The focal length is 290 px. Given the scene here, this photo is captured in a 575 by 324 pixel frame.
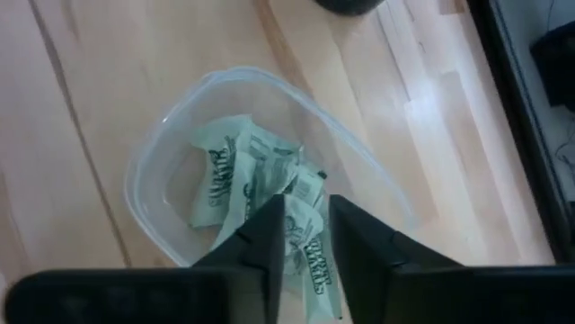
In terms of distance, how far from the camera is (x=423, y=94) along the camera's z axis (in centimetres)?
25.2

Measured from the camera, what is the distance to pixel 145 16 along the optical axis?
16.4cm

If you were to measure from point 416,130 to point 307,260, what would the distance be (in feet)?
0.484

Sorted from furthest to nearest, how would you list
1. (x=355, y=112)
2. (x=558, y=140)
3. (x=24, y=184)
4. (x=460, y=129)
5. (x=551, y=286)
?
(x=558, y=140), (x=460, y=129), (x=355, y=112), (x=24, y=184), (x=551, y=286)

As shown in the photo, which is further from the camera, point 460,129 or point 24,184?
point 460,129

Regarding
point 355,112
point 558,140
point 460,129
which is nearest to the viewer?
point 355,112

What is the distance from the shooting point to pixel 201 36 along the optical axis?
0.579 feet

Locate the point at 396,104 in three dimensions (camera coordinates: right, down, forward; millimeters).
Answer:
(90, -45, 237)

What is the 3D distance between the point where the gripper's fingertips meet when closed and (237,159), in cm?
5.8

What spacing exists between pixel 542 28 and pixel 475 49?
2.540m

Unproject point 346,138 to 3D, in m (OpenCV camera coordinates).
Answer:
(0.044, -0.016, 0.212)

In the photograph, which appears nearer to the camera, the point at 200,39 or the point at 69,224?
the point at 69,224

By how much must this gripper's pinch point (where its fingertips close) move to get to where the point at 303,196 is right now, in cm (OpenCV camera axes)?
(-0.1, 0.2, 5.8)

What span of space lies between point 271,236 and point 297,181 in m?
0.095

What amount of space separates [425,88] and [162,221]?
0.232 m

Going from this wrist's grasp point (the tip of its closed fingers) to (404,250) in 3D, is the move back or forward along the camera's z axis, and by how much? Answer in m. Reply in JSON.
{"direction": "back", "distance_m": 0.044}

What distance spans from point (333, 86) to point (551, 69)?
2.476 m

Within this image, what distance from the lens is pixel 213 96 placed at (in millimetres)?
175

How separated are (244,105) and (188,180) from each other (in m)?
0.057

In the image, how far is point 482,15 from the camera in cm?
29.4

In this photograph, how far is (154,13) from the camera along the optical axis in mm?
167

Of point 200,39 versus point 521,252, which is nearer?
point 200,39

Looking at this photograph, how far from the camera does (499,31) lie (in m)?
0.286

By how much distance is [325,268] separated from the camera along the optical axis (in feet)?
0.564

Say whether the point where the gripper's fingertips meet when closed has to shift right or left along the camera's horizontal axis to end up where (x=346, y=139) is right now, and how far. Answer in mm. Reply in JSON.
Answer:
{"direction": "right", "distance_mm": 33}

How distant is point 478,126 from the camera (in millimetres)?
279

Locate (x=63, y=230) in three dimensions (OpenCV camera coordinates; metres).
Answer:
(-0.105, 0.033, 0.136)
